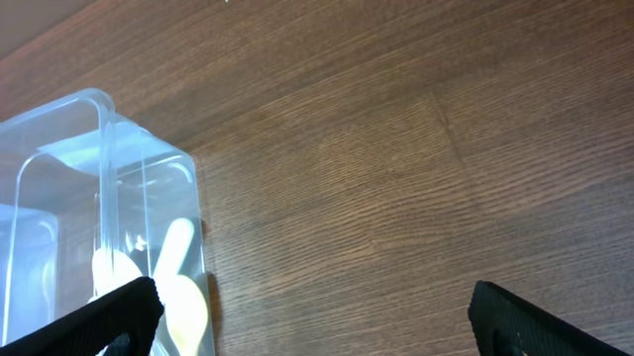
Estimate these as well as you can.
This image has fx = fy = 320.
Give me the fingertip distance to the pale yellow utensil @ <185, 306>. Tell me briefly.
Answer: The gap from the gripper tips to the pale yellow utensil @ <185, 306> is around 187 millimetres.
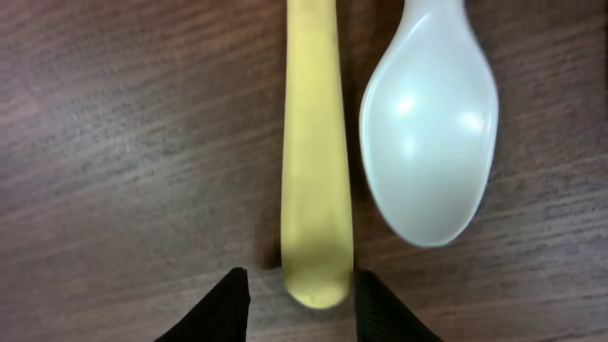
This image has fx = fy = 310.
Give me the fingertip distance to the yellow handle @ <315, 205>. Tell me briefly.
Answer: The gap from the gripper tips to the yellow handle @ <315, 205> is around 26 millimetres.
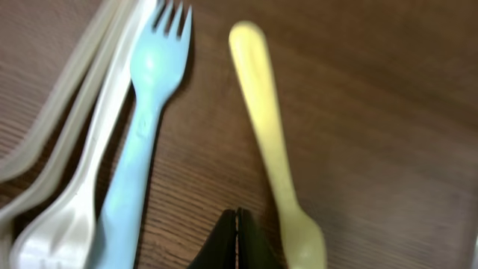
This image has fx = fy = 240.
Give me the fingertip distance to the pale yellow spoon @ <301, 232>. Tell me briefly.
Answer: The gap from the gripper tips to the pale yellow spoon @ <301, 232> is around 54 millimetres.
